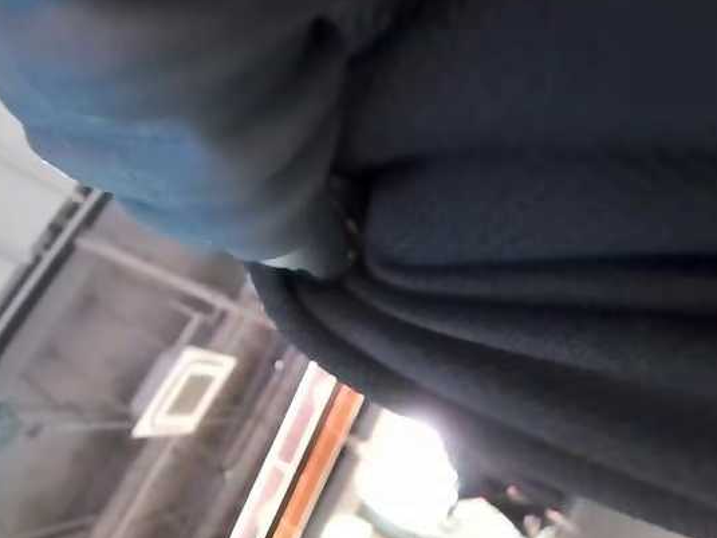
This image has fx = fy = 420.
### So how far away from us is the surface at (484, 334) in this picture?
I'd say 7.9 centimetres.

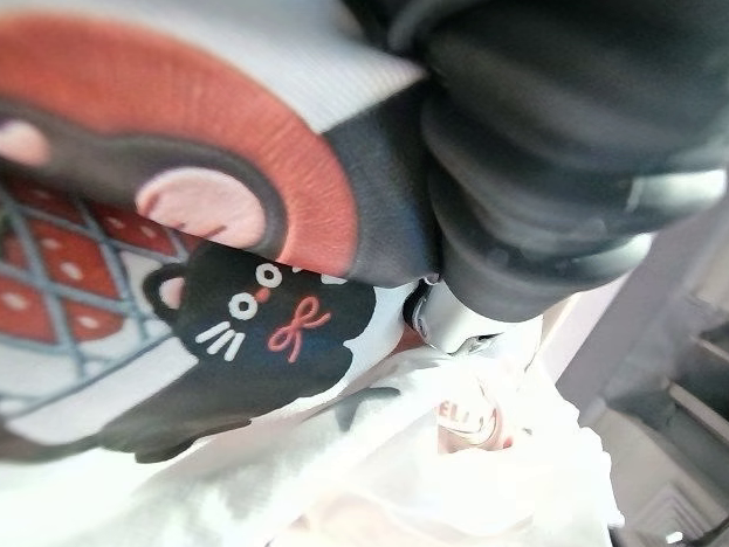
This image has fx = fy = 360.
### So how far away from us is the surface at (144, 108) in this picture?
I'd say 8.3 centimetres.

